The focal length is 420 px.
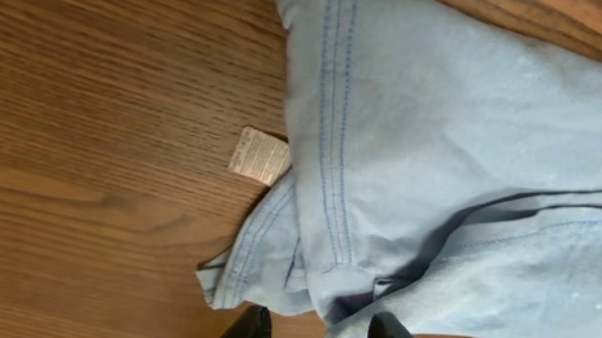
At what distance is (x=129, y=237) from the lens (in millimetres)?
234

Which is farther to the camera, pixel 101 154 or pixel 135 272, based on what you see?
pixel 135 272

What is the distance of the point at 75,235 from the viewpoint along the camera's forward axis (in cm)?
23.4

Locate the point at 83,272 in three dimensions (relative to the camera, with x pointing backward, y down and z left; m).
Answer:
(-0.252, 0.061, 0.128)

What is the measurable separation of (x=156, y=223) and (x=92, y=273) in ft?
0.206

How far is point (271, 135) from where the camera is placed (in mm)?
191

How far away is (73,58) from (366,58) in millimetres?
118

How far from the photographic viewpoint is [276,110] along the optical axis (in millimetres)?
184

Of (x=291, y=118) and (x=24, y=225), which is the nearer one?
(x=291, y=118)

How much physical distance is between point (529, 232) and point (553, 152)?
41 millimetres

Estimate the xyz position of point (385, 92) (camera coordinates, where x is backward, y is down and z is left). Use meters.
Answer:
(-0.167, -0.030, -0.034)

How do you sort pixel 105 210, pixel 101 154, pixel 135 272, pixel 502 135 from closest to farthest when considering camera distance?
1. pixel 502 135
2. pixel 101 154
3. pixel 105 210
4. pixel 135 272

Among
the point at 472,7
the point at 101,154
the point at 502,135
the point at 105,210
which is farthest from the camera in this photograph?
the point at 105,210

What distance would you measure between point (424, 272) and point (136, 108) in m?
0.160

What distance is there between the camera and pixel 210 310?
26.8 centimetres

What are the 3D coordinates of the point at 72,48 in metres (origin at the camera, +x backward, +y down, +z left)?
(-0.173, -0.048, 0.091)

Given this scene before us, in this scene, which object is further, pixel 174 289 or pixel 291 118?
pixel 174 289

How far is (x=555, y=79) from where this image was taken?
6.24 inches

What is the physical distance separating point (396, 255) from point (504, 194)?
0.060m

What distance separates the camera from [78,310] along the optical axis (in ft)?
0.901

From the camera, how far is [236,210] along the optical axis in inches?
8.58

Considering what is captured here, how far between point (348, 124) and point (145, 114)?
89 millimetres

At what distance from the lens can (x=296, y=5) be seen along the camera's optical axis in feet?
0.505
